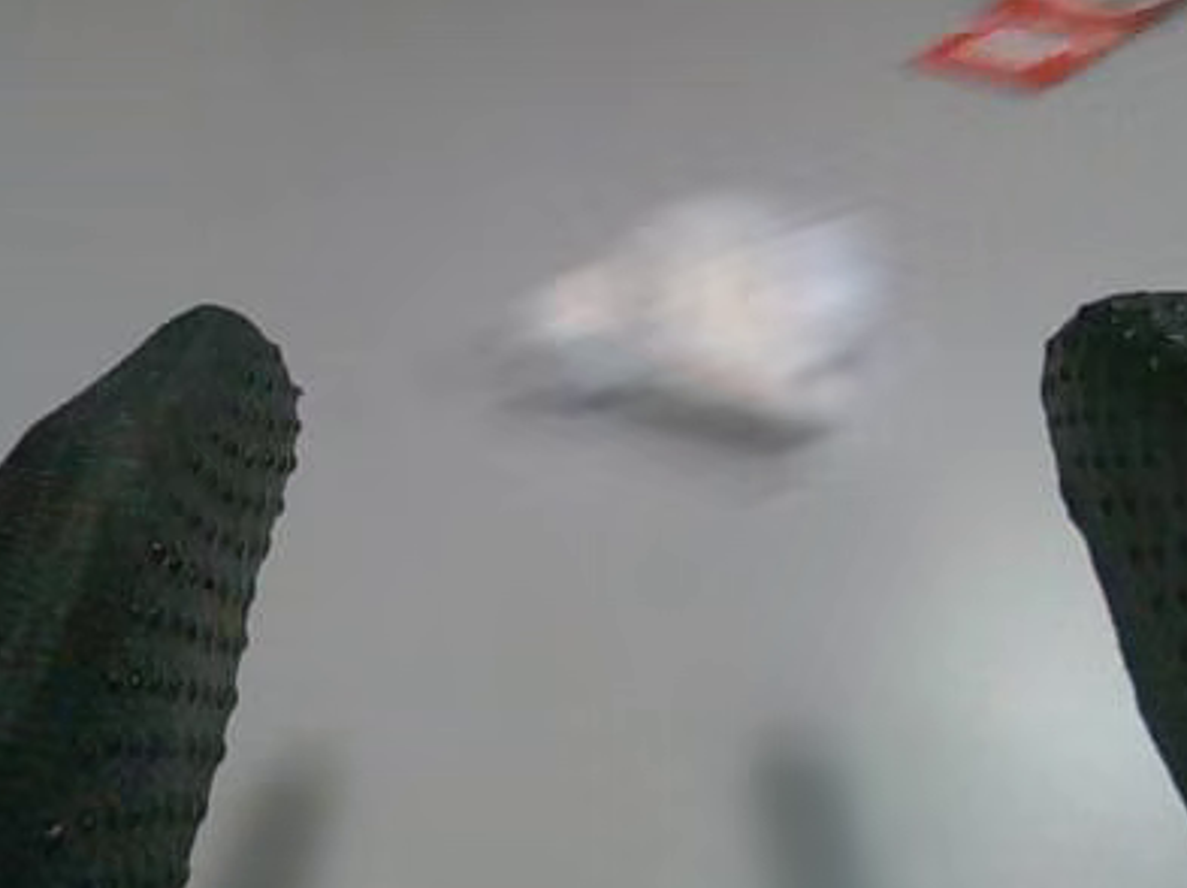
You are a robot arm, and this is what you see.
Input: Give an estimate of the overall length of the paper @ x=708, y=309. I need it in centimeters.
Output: 7.3 cm.
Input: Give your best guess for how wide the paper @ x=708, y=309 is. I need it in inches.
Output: 1.9 in.
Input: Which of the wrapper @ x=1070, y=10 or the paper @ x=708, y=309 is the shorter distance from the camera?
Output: The paper.
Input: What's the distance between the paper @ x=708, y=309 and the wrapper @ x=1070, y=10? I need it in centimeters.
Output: 27.2 cm.
